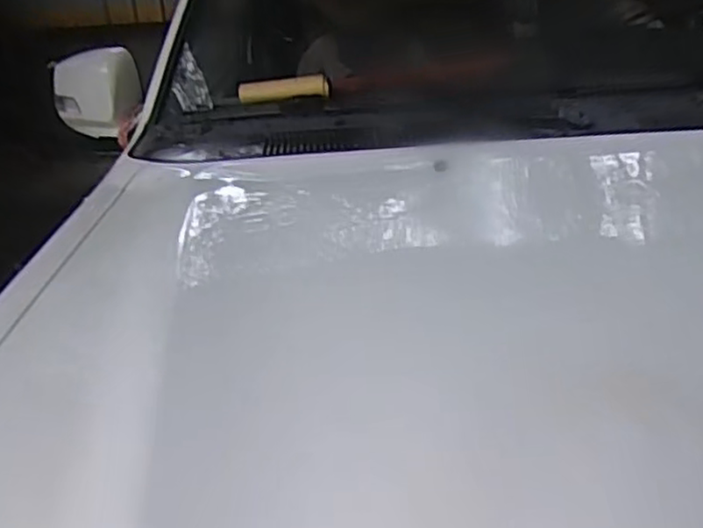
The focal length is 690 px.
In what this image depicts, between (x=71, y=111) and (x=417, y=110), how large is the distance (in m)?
0.74

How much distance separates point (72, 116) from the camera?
142.1 centimetres

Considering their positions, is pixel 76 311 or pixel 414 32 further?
pixel 414 32

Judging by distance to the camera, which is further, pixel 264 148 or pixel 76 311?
pixel 264 148

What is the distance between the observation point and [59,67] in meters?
1.47

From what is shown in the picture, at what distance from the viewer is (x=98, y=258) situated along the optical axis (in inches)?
31.21

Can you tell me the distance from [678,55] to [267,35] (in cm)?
139.9

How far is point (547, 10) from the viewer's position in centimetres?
238.4

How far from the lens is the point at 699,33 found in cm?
231.4

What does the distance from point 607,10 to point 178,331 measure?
7.342ft

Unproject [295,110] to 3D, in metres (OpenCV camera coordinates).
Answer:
(-0.091, -0.250, 1.135)

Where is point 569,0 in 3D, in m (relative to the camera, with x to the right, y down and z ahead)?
(0.744, -0.900, 2.369)

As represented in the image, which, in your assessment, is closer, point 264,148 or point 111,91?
point 264,148

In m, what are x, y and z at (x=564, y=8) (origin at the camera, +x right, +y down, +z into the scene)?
(0.734, -0.879, 2.385)

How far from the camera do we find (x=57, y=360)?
62.8cm

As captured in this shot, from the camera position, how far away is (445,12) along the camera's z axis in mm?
2374

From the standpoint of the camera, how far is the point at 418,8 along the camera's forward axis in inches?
93.29

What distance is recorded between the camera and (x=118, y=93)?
1.37 m

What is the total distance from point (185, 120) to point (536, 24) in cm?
162.4

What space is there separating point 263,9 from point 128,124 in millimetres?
1025

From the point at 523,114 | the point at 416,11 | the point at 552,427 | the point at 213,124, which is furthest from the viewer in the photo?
the point at 416,11

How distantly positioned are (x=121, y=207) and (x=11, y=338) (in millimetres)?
281

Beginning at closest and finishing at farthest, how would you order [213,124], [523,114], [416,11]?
[523,114], [213,124], [416,11]
